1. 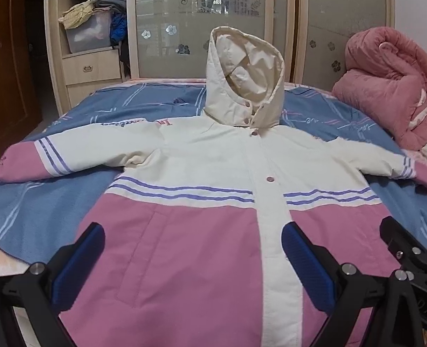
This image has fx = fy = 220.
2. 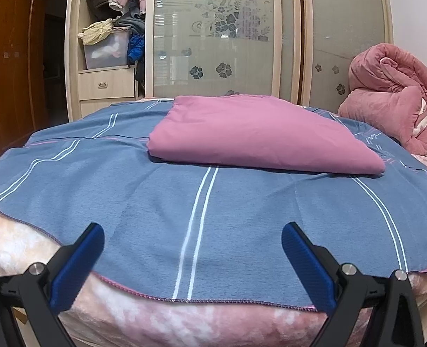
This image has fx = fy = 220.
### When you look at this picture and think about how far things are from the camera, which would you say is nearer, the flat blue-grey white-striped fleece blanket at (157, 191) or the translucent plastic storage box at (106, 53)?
flat blue-grey white-striped fleece blanket

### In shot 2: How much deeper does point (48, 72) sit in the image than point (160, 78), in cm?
111.1

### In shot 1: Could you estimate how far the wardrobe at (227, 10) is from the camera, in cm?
93.6

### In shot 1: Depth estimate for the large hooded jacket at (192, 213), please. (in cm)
31.2

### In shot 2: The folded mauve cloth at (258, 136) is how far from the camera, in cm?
38.2

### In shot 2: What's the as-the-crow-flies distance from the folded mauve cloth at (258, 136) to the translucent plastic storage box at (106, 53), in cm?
131.3

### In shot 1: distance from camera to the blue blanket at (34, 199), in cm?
29.5

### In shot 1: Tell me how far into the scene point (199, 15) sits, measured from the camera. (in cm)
95.0

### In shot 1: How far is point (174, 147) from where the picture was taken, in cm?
45.4

